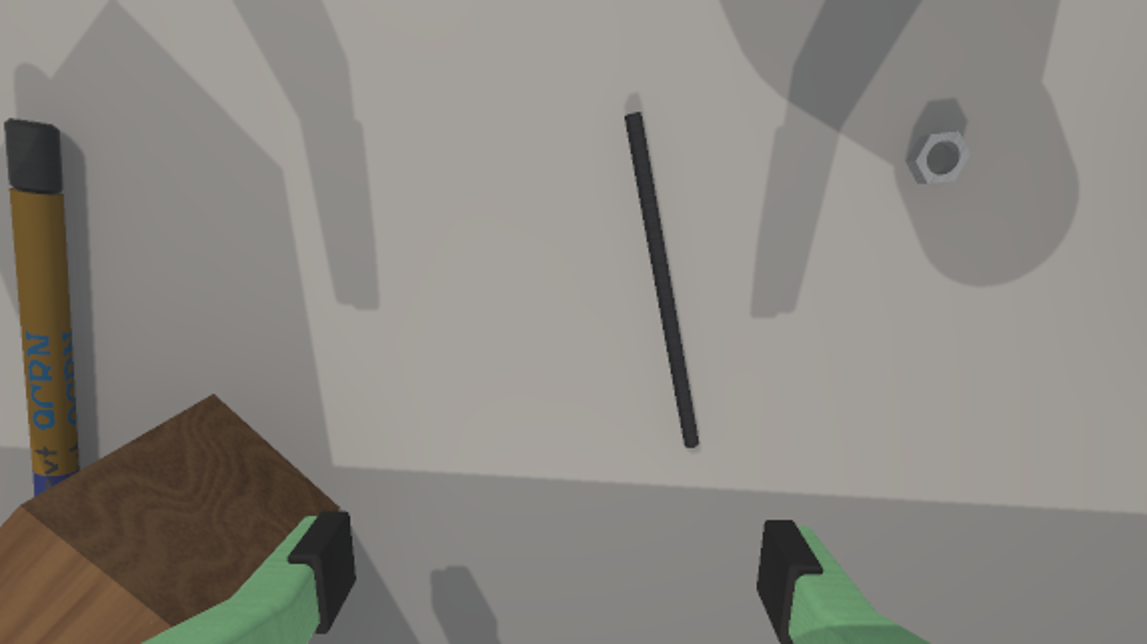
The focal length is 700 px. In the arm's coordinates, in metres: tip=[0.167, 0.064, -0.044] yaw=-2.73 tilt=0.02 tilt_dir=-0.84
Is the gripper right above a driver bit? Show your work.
Driver bit: at (661, 277)
Spot straight below the gripper: (560, 474)
Error right in the picture ~ 0.022 m
Error up in the picture ~ 0.050 m
Picture right, in the arm's axes = (cos(yaw), sin(yaw)) = (cos(-2.73), sin(-2.73)) = (-0.916, -0.400)
Picture up, in the arm's axes = (-sin(yaw), cos(yaw)) = (0.400, -0.916)
Move = error right * picture right + error up * picture up = 0.022 * (-0.916, -0.400) + 0.050 * (0.400, -0.916) = (0.000, -0.055) m
New position = tip + move = (0.167, 0.064) + (0.000, -0.055) = (0.167, 0.009) m
Length of the move = sqrt(0.000**2 + (-0.055)**2) = 0.055 m
Lined up (within 0.02 m)? 0.055 >= 0.02, so no
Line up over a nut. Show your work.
Nut: at (953, 159)
Spot straight below the gripper: (560, 474)
Error right in the picture ~ 0.081 m
Error up in the picture ~ 0.076 m
Picture right, in the arm's axes = (cos(yaw), sin(yaw)) = (cos(-2.73), sin(-2.73)) = (-0.916, -0.400)
Picture up, in the arm's axes = (-sin(yaw), cos(yaw)) = (0.400, -0.916)
Move = error right * picture right + error up * picture up = 0.081 * (-0.916, -0.400) + 0.076 * (0.400, -0.916) = (-0.044, -0.102) m
New position = tip + move = (0.167, 0.064) + (-0.044, -0.102) = (0.123, -0.038) m
Length of the move = sqrt((-0.044)**2 + (-0.102)**2) = 0.111 m
Lined up before the move (within 0.02 m)? 0.111 >= 0.02, so no
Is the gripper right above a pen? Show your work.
Pen: at (43, 297)
Spot straight below the gripper: (560, 474)
Error right in the picture ~ -0.116 m
Error up in the picture ~ 0.044 m
Picture right, in the arm's axes = (cos(yaw), sin(yaw)) = (cos(-2.73), sin(-2.73)) = (-0.916, -0.400)
Picture up, in the arm's axes = (-sin(yaw), cos(yaw)) = (0.400, -0.916)
Move = error right * picture right + error up * picture up = -0.116 * (-0.916, -0.400) + 0.044 * (0.400, -0.916) = (0.124, 0.006) m
New position = tip + move = (0.167, 0.064) + (0.124, 0.006) = (0.291, 0.070) m
Length of the move = sqrt(0.124**2 + 0.006**2) = 0.124 m
Lined up (within 0.02 m)? 0.124 >= 0.02, so no
